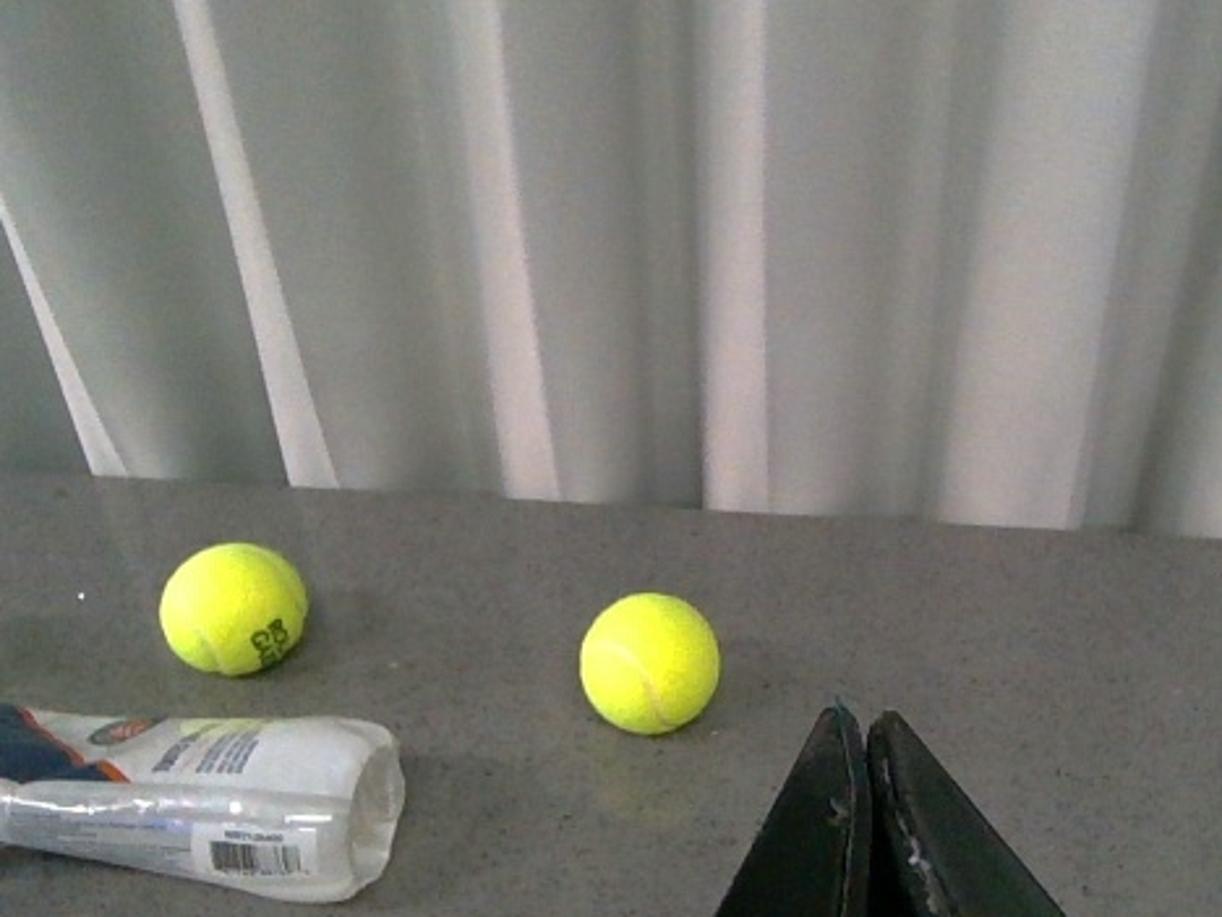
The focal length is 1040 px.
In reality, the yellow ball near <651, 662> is 6.7cm wide.
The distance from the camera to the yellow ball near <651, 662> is 48.3cm.
